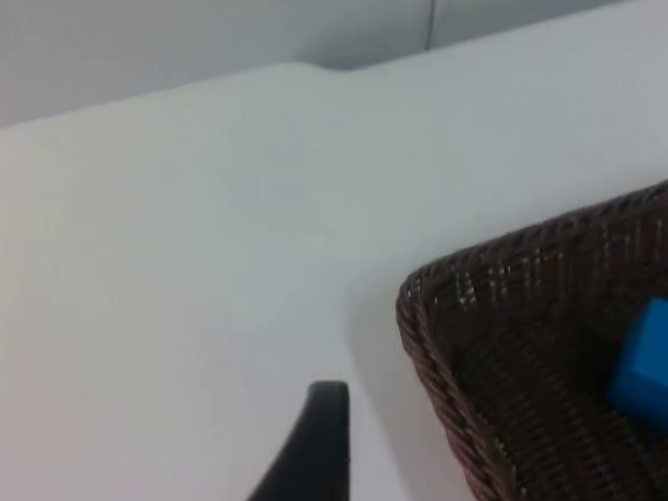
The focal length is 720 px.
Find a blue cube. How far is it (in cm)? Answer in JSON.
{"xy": [656, 366], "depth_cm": 37.8}
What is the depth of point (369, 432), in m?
0.434
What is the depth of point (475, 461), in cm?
35.7
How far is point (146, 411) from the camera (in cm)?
44.5
